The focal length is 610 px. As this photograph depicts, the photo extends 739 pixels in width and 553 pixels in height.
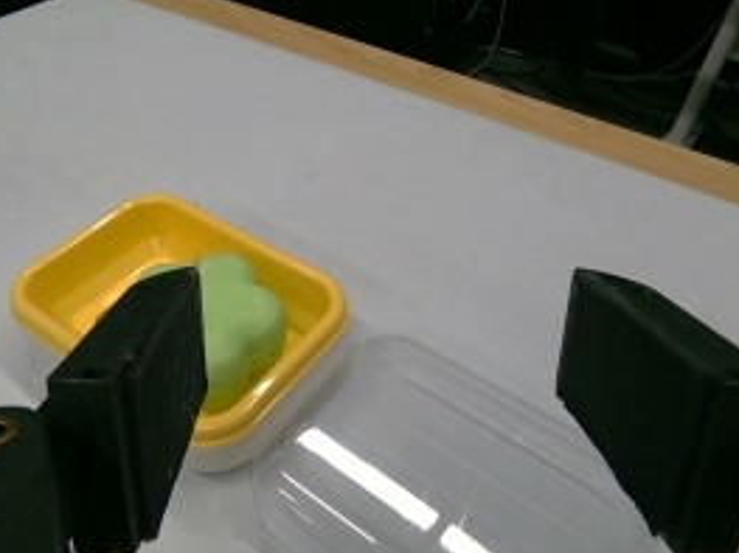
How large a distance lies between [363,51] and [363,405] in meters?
0.38

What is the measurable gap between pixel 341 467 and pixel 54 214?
0.23 meters

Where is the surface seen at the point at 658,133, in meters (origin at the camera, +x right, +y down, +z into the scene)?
(0.760, -0.377, 1.663)

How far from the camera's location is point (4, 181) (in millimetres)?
359

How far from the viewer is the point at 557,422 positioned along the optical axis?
0.832ft

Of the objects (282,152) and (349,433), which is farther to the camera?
(282,152)

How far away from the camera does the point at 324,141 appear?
1.299ft

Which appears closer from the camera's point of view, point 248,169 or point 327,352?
point 327,352

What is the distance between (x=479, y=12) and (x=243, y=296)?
1.82 m

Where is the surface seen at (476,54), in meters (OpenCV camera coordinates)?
(0.322, -0.676, 1.896)

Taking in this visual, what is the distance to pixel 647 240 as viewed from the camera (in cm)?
33.8

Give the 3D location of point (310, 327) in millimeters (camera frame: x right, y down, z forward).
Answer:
(-26, 22, 267)

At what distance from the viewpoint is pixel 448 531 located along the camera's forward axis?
22.0 cm

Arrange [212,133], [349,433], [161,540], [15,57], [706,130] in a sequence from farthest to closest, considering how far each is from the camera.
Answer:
[706,130]
[15,57]
[212,133]
[349,433]
[161,540]

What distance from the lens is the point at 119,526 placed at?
0.225 feet

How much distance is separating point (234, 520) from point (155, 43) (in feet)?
1.36

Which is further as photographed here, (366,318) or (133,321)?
(366,318)

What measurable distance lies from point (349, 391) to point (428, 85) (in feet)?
1.03

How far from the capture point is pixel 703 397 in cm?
7.1

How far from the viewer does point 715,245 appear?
0.34m

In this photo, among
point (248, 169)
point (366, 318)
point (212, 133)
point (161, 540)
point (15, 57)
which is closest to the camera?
point (161, 540)

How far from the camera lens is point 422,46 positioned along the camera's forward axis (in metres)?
1.77

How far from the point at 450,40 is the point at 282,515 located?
1854mm
